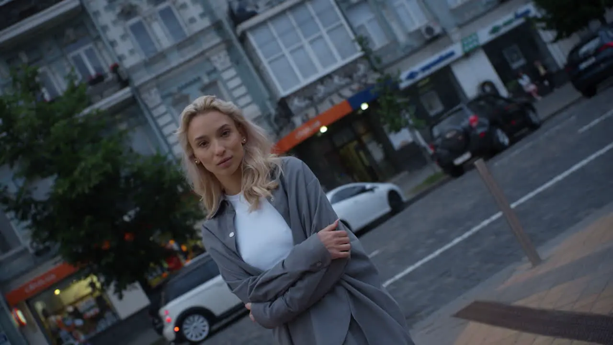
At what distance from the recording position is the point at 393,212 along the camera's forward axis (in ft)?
54.6

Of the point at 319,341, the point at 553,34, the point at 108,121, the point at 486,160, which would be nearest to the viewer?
the point at 319,341

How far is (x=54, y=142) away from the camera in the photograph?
58.1ft

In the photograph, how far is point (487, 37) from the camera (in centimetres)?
2553

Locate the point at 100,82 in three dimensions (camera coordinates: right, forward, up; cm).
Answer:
(-779, 2388, 341)

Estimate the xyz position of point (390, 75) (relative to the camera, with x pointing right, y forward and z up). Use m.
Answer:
(2.90, 21.95, 3.35)

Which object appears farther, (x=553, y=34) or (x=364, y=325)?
(x=553, y=34)

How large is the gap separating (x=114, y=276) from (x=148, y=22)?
10248mm

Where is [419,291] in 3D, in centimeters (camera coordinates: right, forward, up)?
(141, 785, -148)

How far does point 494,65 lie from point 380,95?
6860 millimetres

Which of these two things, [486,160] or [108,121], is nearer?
[486,160]

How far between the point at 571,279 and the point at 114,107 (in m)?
21.4

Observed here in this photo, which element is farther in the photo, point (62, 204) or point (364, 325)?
point (62, 204)

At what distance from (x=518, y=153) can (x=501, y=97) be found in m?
3.60

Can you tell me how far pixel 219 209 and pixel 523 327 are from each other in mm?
2663

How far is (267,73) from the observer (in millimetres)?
23344

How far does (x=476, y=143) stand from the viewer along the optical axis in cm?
1636

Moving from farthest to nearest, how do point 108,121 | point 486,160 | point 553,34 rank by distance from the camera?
1. point 553,34
2. point 108,121
3. point 486,160

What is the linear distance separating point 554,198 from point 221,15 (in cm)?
1763

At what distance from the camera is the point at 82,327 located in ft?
81.4

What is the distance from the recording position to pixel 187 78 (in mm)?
24000

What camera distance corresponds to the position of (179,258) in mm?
24016

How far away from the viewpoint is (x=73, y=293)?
24.7m
